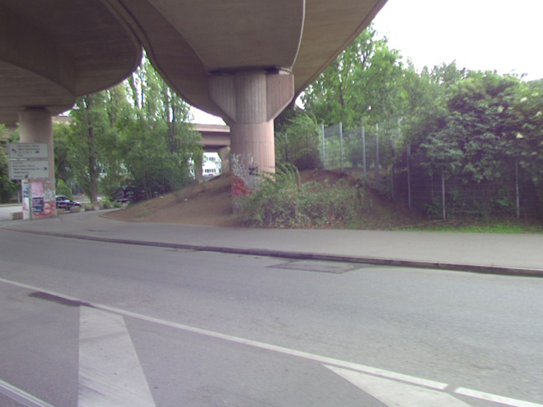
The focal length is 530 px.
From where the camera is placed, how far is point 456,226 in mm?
15633

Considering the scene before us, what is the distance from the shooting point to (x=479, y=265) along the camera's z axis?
945 centimetres

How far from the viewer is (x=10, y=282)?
9.82 metres

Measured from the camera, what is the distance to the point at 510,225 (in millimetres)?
14713

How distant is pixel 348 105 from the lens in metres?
52.1

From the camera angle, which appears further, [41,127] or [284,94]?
[41,127]

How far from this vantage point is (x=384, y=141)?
769 inches

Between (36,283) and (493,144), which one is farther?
(493,144)

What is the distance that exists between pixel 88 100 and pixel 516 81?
5069 centimetres

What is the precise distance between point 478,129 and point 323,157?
11.5 m

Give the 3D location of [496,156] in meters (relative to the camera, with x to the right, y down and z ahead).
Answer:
(6.64, -1.34, 15.30)

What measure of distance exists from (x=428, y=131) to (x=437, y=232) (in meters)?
3.98

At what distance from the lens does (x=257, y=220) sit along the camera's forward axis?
18.7 metres

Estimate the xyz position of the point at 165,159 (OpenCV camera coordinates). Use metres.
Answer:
(-7.50, -3.10, 38.50)

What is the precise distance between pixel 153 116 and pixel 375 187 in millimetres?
58654

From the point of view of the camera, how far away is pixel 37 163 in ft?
114

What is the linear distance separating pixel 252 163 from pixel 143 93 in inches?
2150

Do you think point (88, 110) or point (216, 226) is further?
point (88, 110)

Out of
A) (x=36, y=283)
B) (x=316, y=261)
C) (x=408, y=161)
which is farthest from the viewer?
(x=408, y=161)

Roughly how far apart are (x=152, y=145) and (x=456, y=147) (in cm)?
2685

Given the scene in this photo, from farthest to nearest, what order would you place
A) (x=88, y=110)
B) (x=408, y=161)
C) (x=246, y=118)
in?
1. (x=88, y=110)
2. (x=246, y=118)
3. (x=408, y=161)

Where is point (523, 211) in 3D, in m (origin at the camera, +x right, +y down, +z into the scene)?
(7.27, 0.23, 14.99)

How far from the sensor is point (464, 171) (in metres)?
16.0
